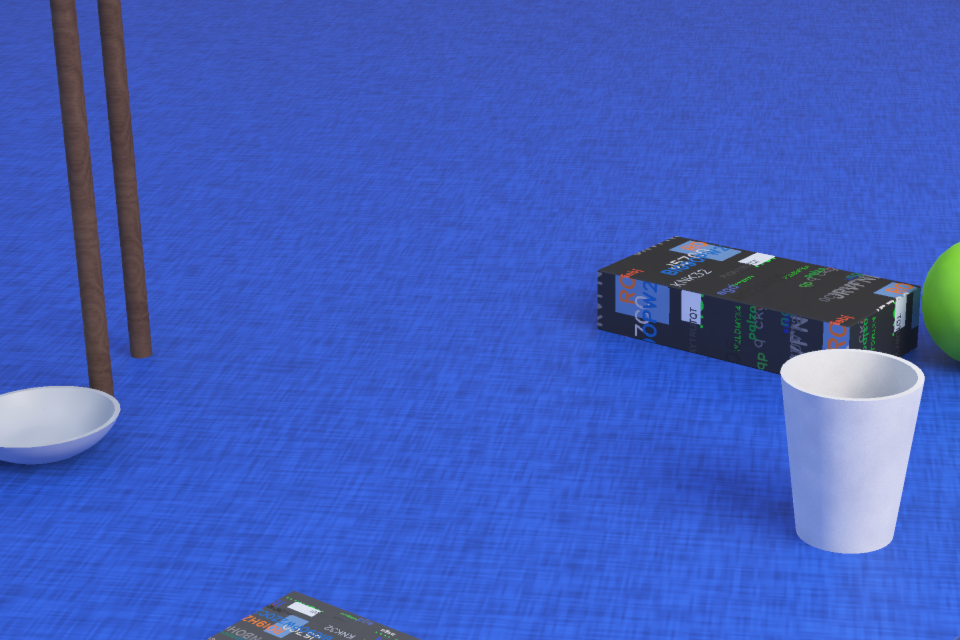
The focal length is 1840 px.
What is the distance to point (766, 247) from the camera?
133.0cm

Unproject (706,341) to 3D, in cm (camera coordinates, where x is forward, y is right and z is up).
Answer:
(112.3, 13.8, -1.3)

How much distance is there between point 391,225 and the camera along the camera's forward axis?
4.603 ft

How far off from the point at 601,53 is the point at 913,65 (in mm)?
330

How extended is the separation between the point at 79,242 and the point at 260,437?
14.9cm

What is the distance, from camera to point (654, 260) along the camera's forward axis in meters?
1.18

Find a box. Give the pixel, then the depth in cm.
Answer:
(752, 305), 109.4 cm

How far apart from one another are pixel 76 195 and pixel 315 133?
0.67 meters

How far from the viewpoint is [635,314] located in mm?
1153

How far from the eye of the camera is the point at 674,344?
114.0 centimetres

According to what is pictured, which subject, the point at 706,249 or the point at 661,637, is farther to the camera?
the point at 706,249

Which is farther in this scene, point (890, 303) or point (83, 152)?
point (890, 303)

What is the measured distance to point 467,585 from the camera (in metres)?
0.86

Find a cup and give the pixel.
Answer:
[849,444]

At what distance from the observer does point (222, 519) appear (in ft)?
3.05

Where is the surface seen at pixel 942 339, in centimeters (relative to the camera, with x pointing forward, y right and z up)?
(108.2, 27.2, -1.1)

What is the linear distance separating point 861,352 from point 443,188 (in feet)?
2.13

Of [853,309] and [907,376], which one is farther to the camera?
[853,309]

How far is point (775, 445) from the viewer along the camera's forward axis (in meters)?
1.00
